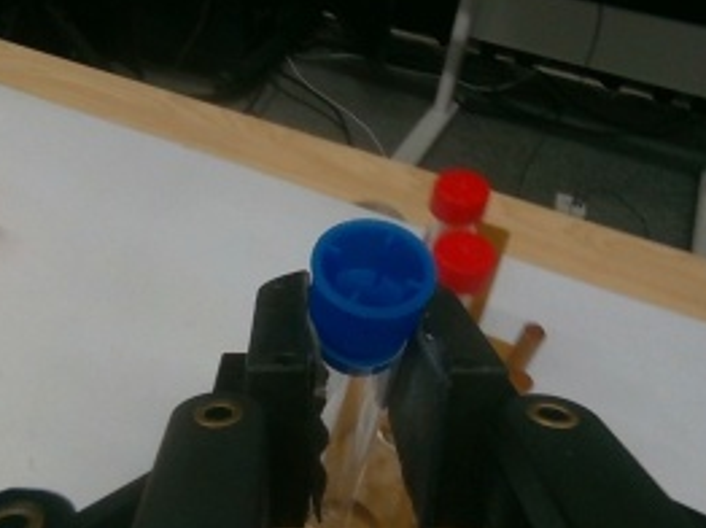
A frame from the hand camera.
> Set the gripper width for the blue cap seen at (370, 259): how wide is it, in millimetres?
17 millimetres
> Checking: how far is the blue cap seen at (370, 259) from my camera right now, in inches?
3.5 inches
